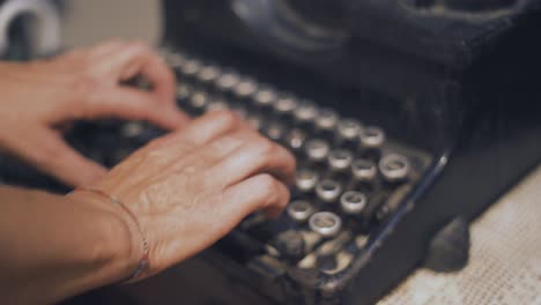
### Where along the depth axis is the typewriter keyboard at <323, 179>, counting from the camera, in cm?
Somewhere near 56.0 cm.

